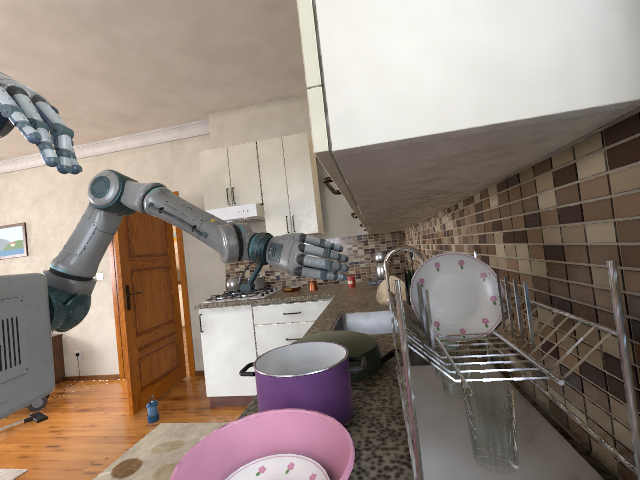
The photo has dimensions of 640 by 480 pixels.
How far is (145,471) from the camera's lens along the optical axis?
6.314 feet

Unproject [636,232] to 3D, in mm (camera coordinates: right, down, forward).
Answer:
(343, -8, 334)

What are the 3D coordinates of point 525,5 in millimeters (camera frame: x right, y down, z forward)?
(198, -226, 297)

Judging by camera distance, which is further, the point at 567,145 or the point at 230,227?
the point at 230,227

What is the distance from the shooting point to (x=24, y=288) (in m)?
0.574

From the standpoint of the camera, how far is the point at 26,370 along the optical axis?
22.04 inches

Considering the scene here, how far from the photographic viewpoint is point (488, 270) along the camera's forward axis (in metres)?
0.576

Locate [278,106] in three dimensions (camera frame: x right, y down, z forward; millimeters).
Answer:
(-431, -1385, 3194)

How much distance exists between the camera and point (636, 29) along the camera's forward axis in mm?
280

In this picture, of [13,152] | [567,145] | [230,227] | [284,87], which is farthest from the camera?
[13,152]

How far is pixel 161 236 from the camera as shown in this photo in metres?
3.331

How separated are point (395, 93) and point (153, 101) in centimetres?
334.6

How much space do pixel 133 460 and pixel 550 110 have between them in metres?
2.785

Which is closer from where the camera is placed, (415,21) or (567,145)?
(415,21)

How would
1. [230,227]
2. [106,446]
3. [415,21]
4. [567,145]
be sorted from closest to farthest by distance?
[415,21], [567,145], [230,227], [106,446]

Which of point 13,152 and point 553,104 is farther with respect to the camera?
point 13,152

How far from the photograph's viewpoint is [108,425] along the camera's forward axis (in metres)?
2.577

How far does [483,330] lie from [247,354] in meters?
2.393

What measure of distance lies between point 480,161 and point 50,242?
5021mm

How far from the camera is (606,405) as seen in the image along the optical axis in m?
0.414

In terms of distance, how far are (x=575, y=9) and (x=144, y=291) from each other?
133.64 inches

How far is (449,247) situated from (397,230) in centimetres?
155.7

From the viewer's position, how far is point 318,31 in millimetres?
335
